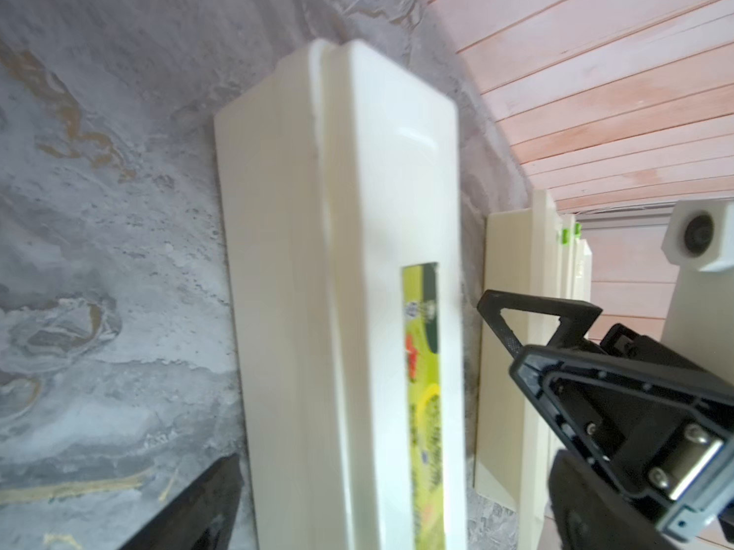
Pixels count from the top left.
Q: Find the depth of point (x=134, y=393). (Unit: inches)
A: Roughly 5.6 inches.
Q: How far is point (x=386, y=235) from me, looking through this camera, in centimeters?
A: That's 12.0 centimeters.
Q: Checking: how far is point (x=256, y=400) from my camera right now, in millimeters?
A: It's 162 millimeters away.
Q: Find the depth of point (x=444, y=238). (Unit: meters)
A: Its depth is about 0.149 meters.
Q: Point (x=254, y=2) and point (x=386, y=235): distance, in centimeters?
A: Straight line: 14.8 centimeters.
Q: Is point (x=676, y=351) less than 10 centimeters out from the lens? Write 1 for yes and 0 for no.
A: 0
